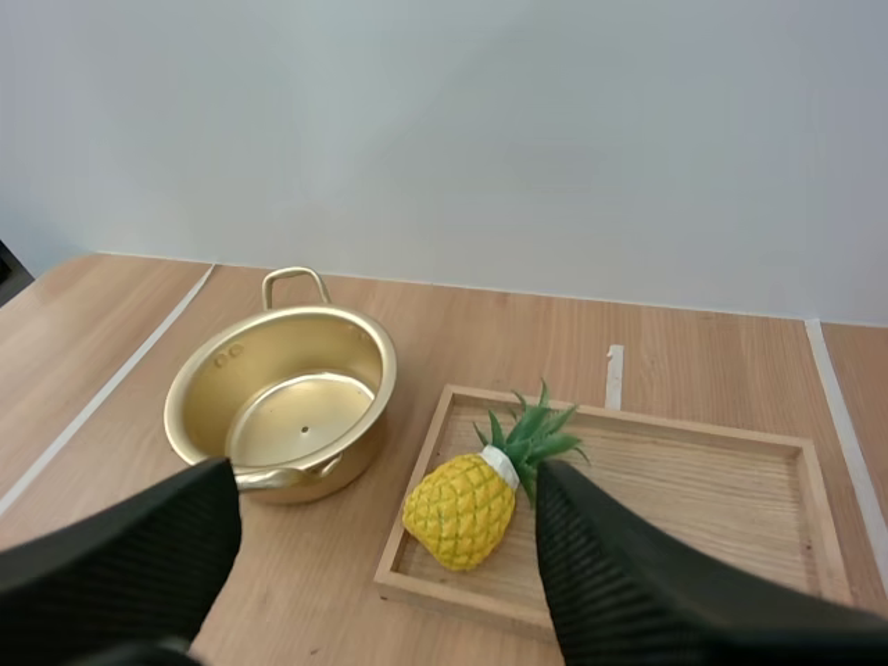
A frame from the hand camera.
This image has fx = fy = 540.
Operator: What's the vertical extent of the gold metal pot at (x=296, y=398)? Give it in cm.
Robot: 8.9 centimeters
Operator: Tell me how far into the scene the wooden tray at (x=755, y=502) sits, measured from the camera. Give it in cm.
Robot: 35.1 centimeters
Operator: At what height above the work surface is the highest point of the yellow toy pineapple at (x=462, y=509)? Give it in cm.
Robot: 6.8 centimeters
